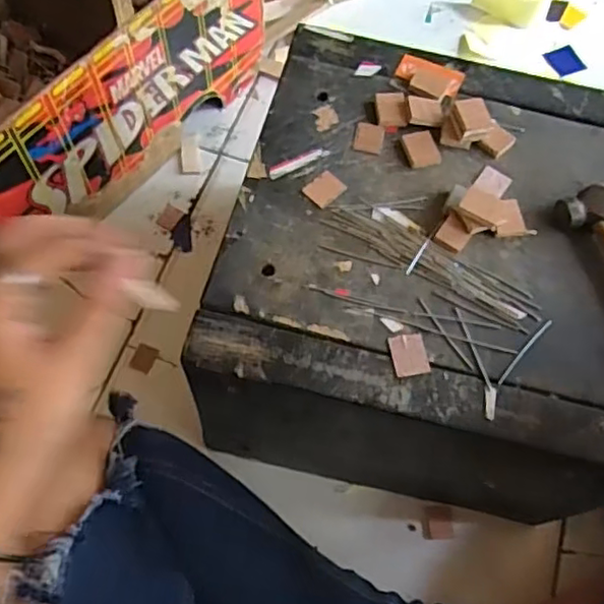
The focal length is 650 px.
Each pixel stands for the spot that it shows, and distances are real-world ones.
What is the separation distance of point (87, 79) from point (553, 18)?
1.874 ft

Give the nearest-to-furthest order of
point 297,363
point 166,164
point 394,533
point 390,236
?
point 297,363 → point 390,236 → point 394,533 → point 166,164

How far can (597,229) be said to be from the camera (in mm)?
398

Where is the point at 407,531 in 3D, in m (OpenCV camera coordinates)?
(0.085, 0.185, 0.522)

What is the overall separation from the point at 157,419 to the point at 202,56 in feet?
1.119

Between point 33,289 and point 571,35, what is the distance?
733 mm

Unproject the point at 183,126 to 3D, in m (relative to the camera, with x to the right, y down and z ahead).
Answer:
(-0.125, -0.186, 0.683)

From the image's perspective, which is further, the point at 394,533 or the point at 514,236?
the point at 394,533

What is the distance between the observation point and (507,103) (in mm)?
452

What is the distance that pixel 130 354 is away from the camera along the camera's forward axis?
576 mm

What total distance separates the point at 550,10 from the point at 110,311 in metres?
0.710

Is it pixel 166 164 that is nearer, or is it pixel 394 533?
pixel 394 533

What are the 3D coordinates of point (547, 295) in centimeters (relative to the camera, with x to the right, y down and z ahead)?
(14.7, -0.4, 38.6)

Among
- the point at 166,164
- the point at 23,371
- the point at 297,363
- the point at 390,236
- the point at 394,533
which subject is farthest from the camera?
the point at 166,164

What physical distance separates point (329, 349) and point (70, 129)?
0.301 m

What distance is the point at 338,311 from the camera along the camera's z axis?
37.3 centimetres

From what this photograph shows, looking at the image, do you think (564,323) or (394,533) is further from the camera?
(394,533)

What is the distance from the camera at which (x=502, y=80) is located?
45.8 cm

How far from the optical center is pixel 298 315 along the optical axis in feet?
1.211

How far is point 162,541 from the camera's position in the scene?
1.271 ft

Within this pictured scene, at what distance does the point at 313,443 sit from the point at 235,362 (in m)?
0.116

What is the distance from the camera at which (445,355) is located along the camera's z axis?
1.196 feet

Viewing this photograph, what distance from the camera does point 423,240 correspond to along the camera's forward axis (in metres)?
0.393
